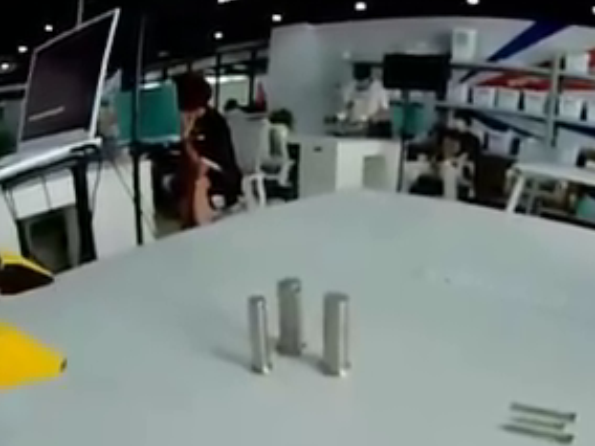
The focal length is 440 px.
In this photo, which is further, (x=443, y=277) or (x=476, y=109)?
(x=476, y=109)

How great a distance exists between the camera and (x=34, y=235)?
2231 millimetres

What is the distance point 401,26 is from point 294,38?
1.58 metres

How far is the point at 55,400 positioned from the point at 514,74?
551.8 cm

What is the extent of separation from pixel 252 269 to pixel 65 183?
68.24 inches

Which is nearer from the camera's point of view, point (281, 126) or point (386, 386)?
point (386, 386)

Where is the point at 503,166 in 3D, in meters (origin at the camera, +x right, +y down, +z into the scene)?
(2.188, -0.687, 4.450)

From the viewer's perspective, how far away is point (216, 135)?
8.209 ft

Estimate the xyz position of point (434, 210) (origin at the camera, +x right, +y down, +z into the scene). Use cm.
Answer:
(31.0, -3.4, 98.6)

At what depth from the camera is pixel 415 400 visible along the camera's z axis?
0.972 ft

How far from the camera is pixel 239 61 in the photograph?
6.39m

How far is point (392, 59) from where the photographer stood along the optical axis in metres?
3.97

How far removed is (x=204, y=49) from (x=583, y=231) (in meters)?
1.94

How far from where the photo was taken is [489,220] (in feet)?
2.98

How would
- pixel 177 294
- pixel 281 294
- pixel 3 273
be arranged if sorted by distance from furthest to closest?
pixel 177 294
pixel 281 294
pixel 3 273

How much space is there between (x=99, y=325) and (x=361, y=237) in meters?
0.45

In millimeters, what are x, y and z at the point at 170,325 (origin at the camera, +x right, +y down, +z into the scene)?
(-129, 97, 425)

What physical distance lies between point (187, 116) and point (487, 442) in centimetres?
231.2

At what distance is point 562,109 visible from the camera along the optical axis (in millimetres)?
4313

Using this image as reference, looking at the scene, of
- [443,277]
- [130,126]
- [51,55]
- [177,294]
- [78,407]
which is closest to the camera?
[78,407]

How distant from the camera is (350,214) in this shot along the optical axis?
904 millimetres

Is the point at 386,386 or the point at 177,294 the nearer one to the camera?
the point at 386,386

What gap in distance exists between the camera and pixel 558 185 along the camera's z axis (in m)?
3.97
